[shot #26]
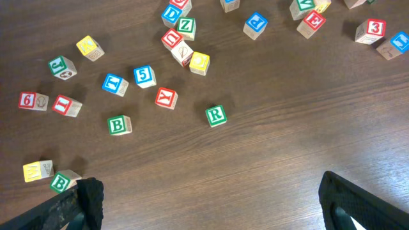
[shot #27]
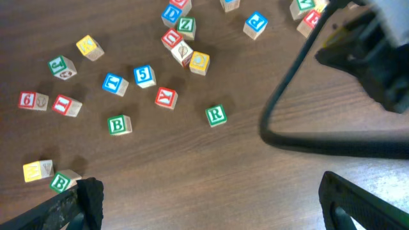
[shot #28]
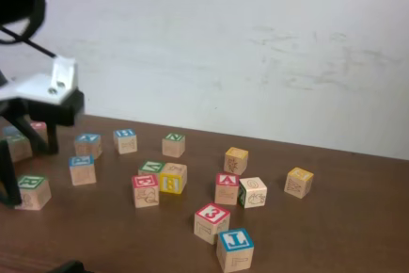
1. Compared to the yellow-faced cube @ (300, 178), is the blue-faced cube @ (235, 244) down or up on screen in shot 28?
down
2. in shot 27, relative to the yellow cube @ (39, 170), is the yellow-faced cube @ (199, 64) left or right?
right
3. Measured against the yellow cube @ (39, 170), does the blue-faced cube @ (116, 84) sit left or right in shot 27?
right
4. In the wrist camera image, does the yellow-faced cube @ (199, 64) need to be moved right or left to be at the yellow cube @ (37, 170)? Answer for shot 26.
left
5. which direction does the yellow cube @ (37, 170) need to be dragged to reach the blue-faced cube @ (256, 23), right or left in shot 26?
right
